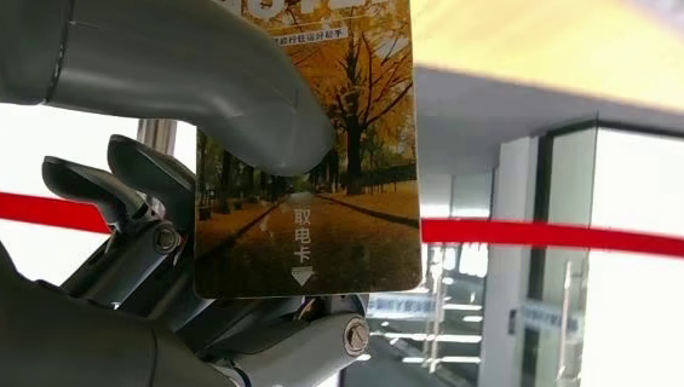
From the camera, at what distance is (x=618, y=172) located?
10.457 feet

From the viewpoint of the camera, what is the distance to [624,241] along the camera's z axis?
1.05m

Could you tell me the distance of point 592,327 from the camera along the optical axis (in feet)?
10.13

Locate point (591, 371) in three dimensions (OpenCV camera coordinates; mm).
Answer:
(1471, 1058, 3082)

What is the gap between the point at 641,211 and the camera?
321.4 cm

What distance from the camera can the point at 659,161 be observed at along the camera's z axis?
3.27 metres

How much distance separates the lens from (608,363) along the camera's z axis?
10.210ft

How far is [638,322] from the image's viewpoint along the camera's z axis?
3171 mm

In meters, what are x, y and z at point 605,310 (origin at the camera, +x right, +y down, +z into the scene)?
(1.560, 0.695, 3.114)

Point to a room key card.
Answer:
(360, 191)

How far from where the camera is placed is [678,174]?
330.2 cm
